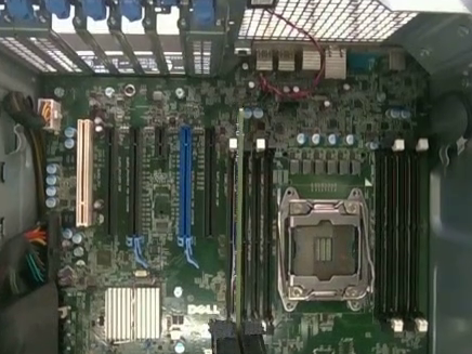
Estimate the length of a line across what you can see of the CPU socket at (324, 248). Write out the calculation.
Physical size ≈ 8.4 cm
Endpoints: (323, 199), (326, 300)
Apparent size = √((326 - 323)² + (300 - 199)²) = 101 px
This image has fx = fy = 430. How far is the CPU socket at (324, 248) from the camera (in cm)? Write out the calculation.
Distance from the camera = focal length · physical size / apparent size = 430 · 8.4 / 101 = 35.8 cm
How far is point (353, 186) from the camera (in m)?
0.362
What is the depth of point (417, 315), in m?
0.352
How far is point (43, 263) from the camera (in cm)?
32.9
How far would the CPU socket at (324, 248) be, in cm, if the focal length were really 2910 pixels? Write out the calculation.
Distance from the camera = focal length · physical size / apparent size = 2910 · 8.4 / 101 = 242.0 cm
